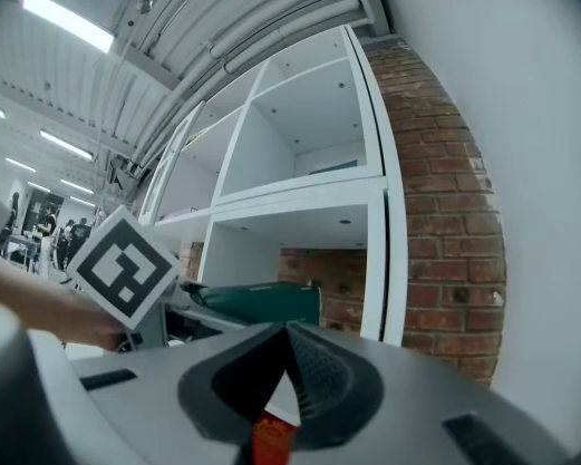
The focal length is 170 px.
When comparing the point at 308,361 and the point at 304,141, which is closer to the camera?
the point at 308,361

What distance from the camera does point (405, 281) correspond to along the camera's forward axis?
0.13 m

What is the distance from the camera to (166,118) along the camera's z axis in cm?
170.5

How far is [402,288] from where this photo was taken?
12.6 cm

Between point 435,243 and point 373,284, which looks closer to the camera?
point 373,284

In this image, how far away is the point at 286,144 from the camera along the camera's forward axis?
1.684 feet

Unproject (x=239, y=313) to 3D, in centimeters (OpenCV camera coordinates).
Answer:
(-5.6, 8.9, 16.7)

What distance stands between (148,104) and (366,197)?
2.67 meters

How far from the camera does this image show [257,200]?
24.5 centimetres

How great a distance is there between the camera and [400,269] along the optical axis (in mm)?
131

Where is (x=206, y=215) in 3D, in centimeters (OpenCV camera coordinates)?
(-16.9, -3.5, 31.9)

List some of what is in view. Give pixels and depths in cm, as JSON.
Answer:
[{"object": "pack", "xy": [262, 300], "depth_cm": 18.6}]

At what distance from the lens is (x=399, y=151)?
0.45m

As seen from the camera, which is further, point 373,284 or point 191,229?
point 191,229

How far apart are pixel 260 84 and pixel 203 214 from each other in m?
0.42

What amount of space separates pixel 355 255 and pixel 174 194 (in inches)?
26.99

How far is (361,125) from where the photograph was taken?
40.8cm

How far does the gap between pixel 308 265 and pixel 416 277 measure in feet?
0.98
